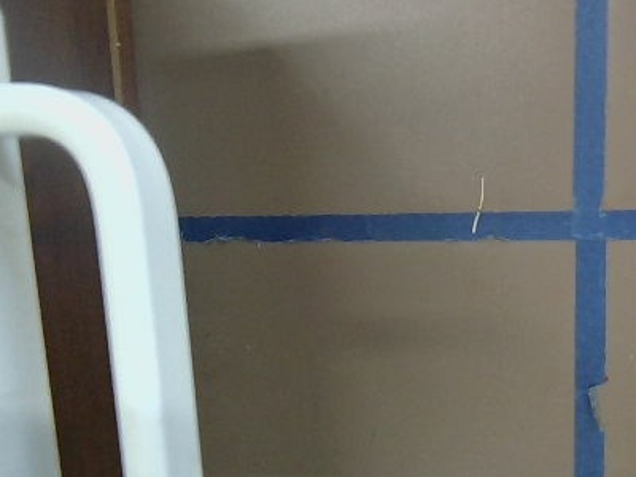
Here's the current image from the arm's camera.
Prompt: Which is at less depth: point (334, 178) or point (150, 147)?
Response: point (150, 147)

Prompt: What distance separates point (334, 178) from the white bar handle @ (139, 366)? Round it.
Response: Approximately 0.15 m.

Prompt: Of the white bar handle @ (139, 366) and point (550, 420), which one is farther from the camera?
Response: Point (550, 420).

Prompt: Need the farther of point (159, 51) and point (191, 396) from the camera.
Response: Point (159, 51), it's more distant.

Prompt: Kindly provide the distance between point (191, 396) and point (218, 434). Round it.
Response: 0.17 m or so.

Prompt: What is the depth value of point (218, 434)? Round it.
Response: Roughly 0.29 m from the viewpoint.

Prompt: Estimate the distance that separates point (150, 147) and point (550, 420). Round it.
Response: Just about 0.18 m.

